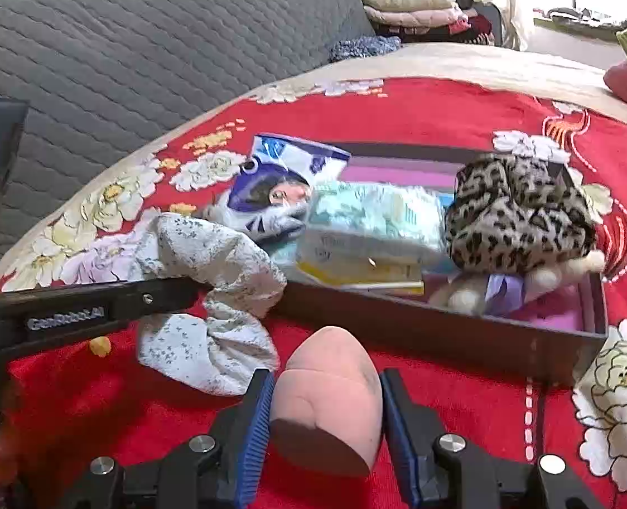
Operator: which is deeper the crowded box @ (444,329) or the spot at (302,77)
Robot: spot at (302,77)
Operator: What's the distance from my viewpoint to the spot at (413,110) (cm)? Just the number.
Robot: 48.4
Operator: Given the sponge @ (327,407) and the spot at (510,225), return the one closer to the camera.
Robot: sponge @ (327,407)
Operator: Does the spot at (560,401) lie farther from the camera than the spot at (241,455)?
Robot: Yes.
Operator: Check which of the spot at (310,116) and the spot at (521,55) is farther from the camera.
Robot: spot at (521,55)
